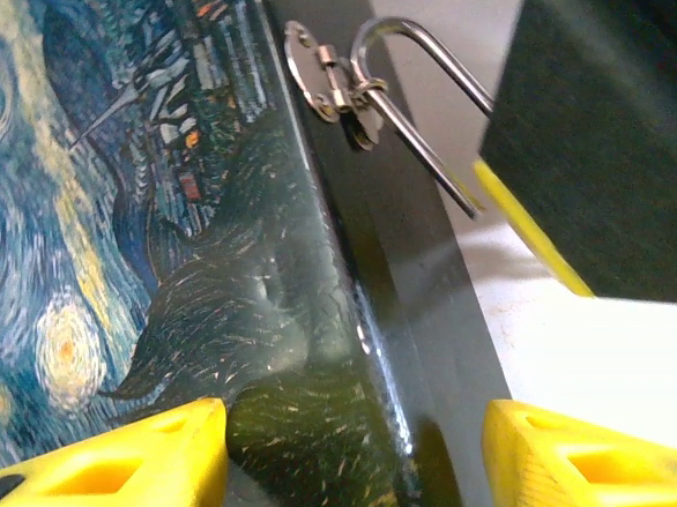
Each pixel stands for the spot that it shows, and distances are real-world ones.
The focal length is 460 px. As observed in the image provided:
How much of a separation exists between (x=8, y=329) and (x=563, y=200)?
0.152 m

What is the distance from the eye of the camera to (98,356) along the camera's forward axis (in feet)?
0.389

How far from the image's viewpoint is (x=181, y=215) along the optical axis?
0.103m

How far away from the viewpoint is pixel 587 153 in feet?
0.217

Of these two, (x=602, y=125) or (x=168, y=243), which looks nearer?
(x=602, y=125)

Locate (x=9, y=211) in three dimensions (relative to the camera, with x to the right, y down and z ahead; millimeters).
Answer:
(-96, -12, 134)

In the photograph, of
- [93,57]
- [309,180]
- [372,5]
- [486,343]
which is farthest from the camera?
[372,5]

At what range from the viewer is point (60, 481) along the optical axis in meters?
0.065

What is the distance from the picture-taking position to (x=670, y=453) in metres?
0.067

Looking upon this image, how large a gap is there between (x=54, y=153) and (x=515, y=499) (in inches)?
5.41

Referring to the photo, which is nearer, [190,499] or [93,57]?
[190,499]

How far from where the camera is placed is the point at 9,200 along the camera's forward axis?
134 millimetres

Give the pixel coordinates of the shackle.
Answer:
[425,154]

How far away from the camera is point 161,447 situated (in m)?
0.073

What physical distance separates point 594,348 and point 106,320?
0.138 m

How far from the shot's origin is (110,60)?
11.4 centimetres

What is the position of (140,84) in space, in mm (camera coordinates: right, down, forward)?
(-47, -40, 109)
